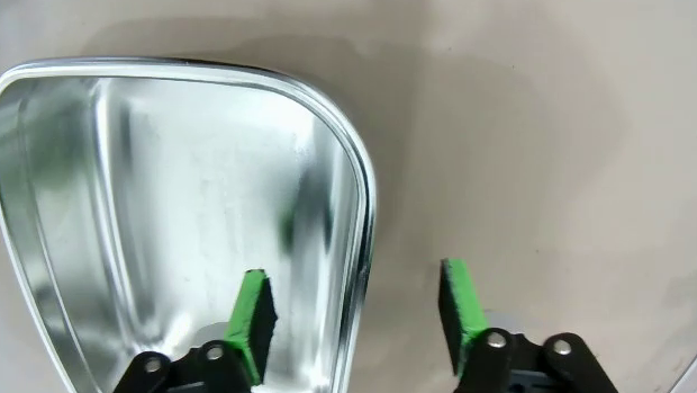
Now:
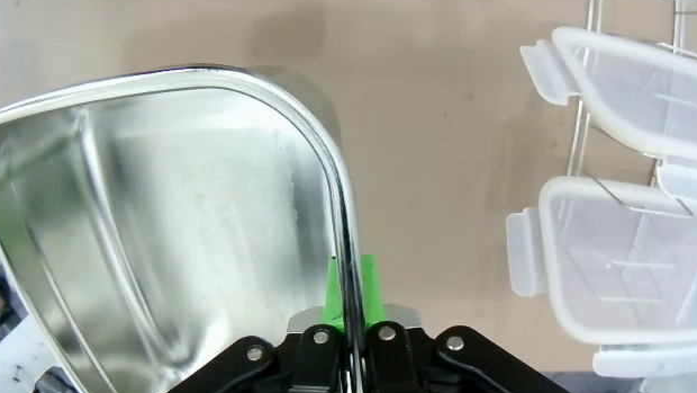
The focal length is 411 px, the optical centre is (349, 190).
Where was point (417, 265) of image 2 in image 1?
out of view
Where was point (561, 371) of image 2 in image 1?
out of view
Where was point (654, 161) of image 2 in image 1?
out of view
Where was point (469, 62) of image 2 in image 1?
[613, 314]
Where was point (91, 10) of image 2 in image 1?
out of view
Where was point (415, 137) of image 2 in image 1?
out of view
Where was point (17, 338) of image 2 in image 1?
out of view
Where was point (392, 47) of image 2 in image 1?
[512, 293]
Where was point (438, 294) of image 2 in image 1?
out of view
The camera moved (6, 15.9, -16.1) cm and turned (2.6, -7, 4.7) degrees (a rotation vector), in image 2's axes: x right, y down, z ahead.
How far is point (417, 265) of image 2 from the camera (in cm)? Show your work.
Same point in image 1: out of view, so can't triangulate
Depth by eye ≈ 38.6 cm
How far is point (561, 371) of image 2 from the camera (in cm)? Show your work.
Same point in image 1: out of view, so can't triangulate
Depth by eye ≈ 41.1 cm
